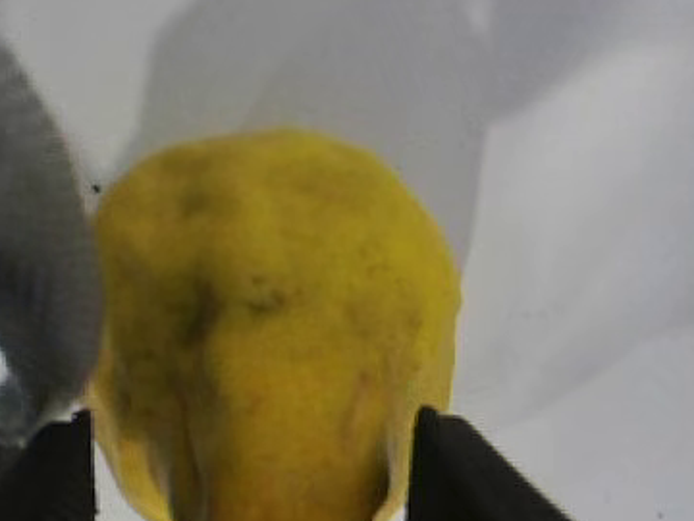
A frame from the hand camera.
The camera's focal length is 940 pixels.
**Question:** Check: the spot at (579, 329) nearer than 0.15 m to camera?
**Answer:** No

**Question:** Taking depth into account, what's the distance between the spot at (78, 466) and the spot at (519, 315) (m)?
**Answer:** 0.113 m

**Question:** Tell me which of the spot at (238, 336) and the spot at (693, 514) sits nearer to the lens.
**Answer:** The spot at (238, 336)

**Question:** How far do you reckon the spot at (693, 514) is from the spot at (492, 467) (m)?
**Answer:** 0.116 m

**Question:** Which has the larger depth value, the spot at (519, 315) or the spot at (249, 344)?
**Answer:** The spot at (519, 315)

